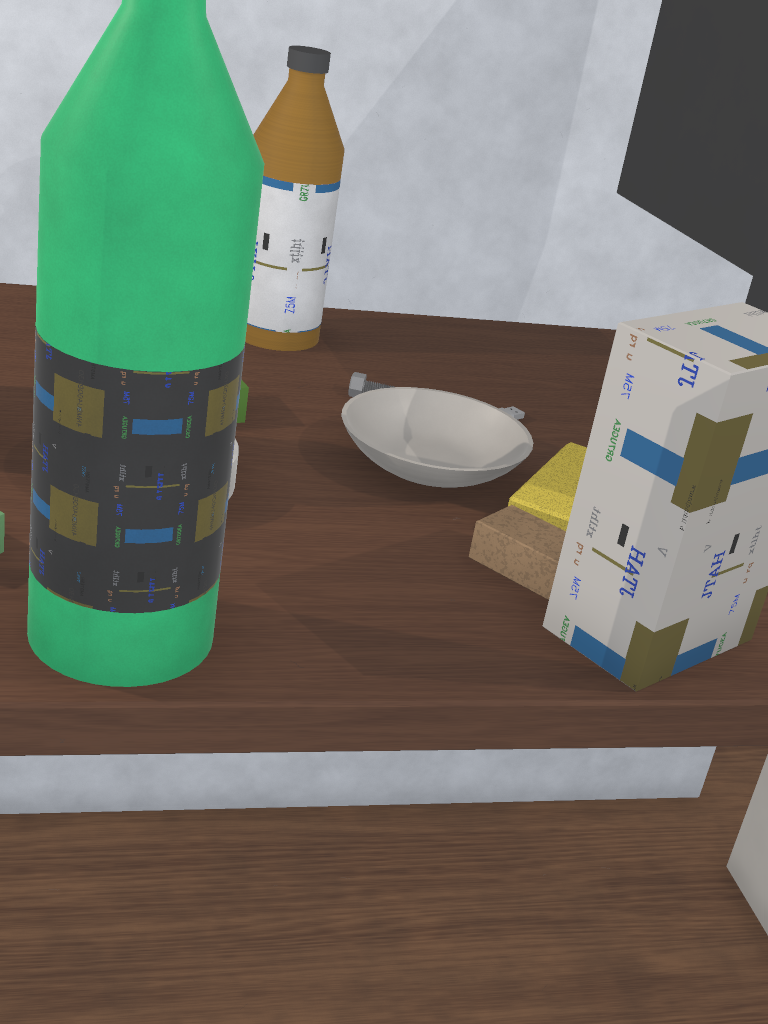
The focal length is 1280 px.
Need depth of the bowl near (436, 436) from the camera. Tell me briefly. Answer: 86.8 centimeters, roughly.
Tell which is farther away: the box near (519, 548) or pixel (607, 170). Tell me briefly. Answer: Looks like pixel (607, 170).
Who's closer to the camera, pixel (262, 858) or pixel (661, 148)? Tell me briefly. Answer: pixel (661, 148)
